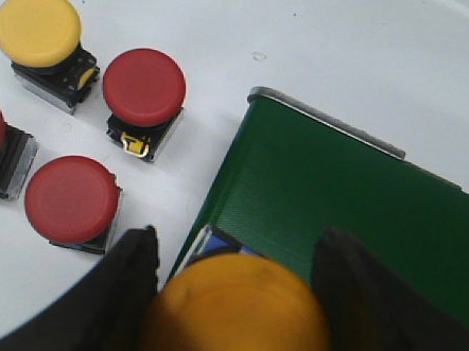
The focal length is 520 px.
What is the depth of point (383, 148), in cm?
25.5
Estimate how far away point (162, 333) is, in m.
0.10
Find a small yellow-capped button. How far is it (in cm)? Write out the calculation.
Position in the image: (38, 29)
Opposite edges: (9, 56), (65, 0)
Apparent size = √((65 − 9)² + (56 − 0)²) = 79 px
True size ≈ 3.7 cm
Distance = focal length × true size ÷ apparent size = 520 × 3.7 ÷ 79 = 24.4 cm
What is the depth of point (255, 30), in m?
0.34
